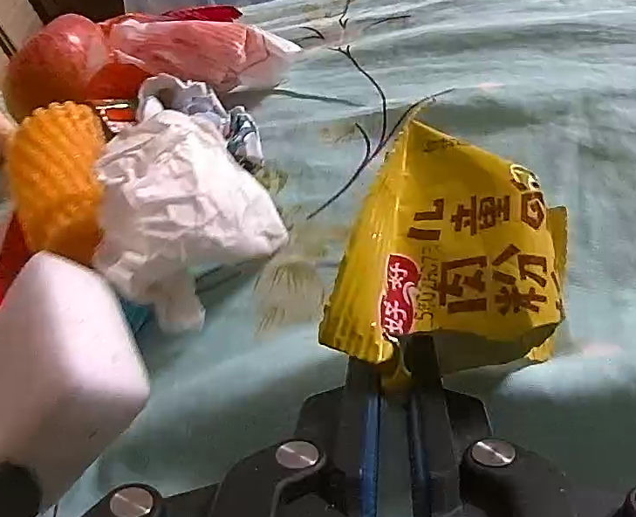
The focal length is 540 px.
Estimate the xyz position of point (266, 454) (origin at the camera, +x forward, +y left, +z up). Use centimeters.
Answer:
(8.3, 0.9, -3.2)

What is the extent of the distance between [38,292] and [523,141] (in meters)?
0.17

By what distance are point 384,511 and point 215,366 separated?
7.8 cm

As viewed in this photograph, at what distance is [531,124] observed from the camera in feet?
0.61

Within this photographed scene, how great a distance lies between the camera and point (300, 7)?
1.086 feet

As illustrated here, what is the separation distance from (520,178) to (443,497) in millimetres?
64

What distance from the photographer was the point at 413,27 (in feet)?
0.85

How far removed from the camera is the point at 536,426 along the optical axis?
0.12 meters

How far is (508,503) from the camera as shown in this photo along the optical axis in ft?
0.22

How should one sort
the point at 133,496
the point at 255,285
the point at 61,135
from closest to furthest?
the point at 133,496 → the point at 255,285 → the point at 61,135

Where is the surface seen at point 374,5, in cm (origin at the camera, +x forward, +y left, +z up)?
(29.2, -3.1, 14.9)

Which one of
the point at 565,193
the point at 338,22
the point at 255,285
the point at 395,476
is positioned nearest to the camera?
the point at 395,476

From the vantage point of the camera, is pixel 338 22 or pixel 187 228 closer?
pixel 187 228

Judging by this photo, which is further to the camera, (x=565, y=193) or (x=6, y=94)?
(x=6, y=94)

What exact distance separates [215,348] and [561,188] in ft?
0.43

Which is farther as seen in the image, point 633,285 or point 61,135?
point 61,135

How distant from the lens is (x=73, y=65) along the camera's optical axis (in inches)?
12.80

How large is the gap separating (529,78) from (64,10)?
85.27 inches

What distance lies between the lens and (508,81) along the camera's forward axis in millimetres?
206

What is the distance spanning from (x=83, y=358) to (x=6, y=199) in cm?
29.6

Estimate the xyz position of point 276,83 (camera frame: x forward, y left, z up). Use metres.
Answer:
(0.277, 0.024, 0.093)

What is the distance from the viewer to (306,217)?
20.8 cm

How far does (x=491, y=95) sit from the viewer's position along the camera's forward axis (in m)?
0.20
